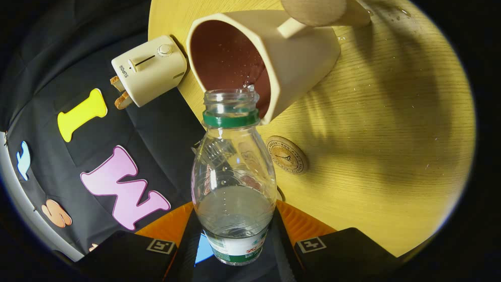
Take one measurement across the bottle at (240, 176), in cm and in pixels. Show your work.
Actual span: about 5.1 cm
Endpoints: (191, 181), (274, 173)
Span in pixels = sqrt((274 - 191)^2 + (181 - 173)^2) = 83 px
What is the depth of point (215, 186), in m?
0.089
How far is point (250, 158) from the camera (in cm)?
8.9
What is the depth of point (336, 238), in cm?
6.1
